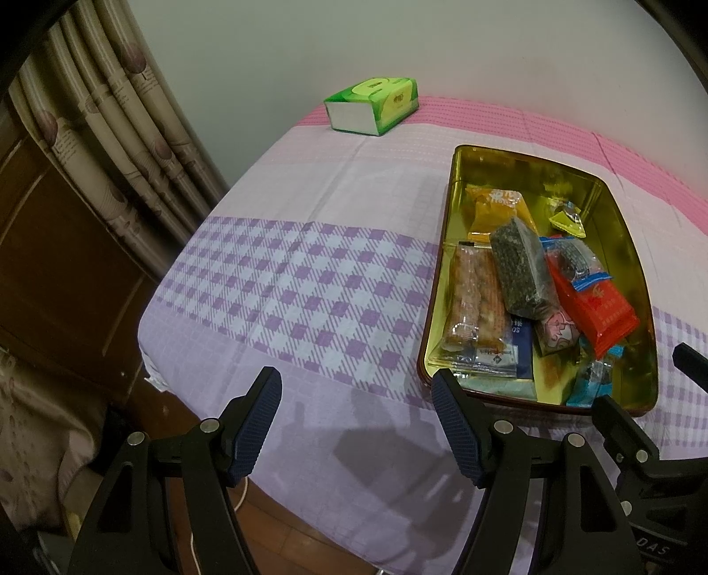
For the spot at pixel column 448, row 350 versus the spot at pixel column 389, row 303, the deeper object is the spot at pixel column 389, row 303.
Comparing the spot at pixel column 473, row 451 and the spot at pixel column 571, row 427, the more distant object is the spot at pixel column 571, row 427.
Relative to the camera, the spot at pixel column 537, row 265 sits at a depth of 14.3 cm.
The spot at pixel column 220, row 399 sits 19.7 cm from the camera.
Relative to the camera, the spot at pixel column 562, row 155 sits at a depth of 27.2 cm.
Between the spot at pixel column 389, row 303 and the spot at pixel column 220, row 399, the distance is 16.2 cm.
